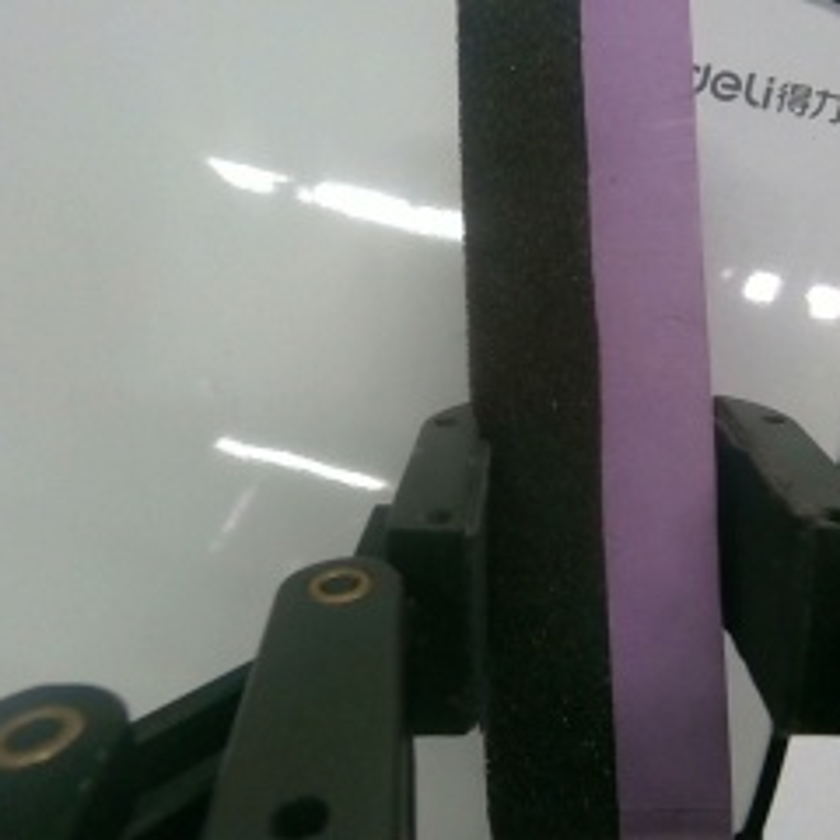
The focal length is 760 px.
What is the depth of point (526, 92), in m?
0.090
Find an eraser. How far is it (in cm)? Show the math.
Location: (589, 351)
Endpoints: (482, 424), (713, 414)
Span in the image = sqrt((713 - 482)**2 + (424 - 414)**2) = 231 px
Physical span ~ 2.8 cm
Distance from the camera = focal length * physical span / span in the image = 760 * 2.8 / 231 = 9.2 cm
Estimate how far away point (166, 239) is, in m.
0.151
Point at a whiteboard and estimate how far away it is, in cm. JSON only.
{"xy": [110, 316], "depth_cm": 15.1}
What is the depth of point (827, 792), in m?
0.292
